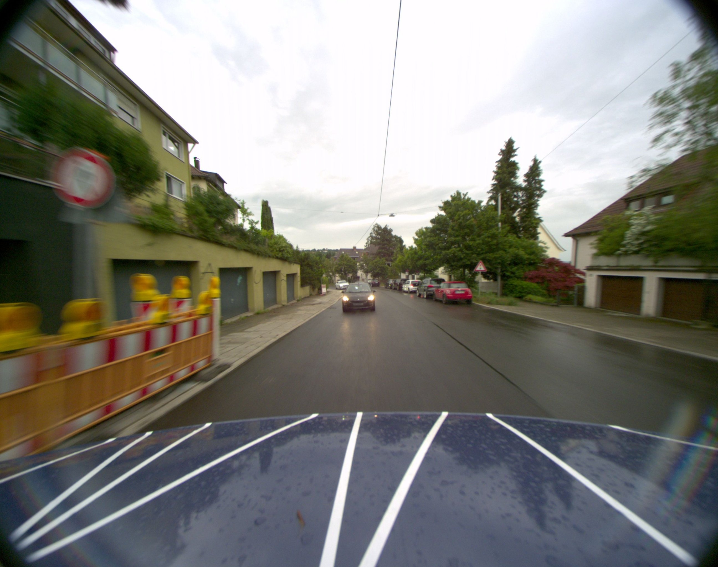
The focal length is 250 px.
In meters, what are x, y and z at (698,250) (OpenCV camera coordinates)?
(13.12, -1.38, 9.79)

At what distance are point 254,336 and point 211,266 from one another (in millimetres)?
3104

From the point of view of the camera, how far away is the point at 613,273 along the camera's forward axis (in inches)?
524

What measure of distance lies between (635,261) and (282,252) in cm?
1858

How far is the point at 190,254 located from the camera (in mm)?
7696

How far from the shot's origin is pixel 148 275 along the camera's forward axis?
654 cm

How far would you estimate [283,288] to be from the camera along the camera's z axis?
16.0 meters

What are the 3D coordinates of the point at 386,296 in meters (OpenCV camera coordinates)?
(2.51, 0.94, 24.21)

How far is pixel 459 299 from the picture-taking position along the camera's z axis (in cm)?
1513

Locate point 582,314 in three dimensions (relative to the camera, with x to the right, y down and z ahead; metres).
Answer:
(10.99, 1.39, 12.46)

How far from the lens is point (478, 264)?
62.4 ft

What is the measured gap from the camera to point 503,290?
67.9ft

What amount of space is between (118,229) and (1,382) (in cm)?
159

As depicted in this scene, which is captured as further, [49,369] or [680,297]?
[680,297]

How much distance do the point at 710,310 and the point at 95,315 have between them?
19178 mm

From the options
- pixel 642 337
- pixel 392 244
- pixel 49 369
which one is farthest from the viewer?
pixel 392 244

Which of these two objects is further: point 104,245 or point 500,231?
point 500,231

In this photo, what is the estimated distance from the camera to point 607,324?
9258 mm

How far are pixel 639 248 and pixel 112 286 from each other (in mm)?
19670

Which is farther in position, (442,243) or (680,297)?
(442,243)

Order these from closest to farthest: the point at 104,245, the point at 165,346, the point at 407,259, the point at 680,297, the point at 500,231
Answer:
the point at 165,346
the point at 104,245
the point at 680,297
the point at 500,231
the point at 407,259

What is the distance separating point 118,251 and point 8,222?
1890mm

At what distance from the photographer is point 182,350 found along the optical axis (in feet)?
11.9
